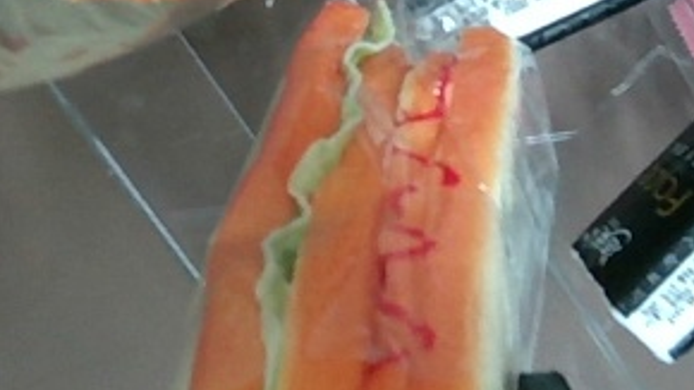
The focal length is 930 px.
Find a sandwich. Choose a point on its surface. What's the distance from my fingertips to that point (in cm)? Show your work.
Where the fingertips would meet: pixel (254, 382), depth ≈ 15.5 cm
Sandwich: pixel (352, 364), depth ≈ 13.0 cm
Forward = object depth - fingertip depth = 13.0 - 15.5 = -2.5 cm
Right of the fingertips ≈ 1.6 cm
Down from the fingertips ≈ -1.1 cm
Distance = sqrt(forward^2 + right^2 + down^2) = sqrt((-2.5)^2 + 1.6^2 + (-1.1)^2) = 3.2 cm
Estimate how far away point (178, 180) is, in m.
0.380
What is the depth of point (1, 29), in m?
0.122
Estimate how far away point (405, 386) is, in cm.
12.9
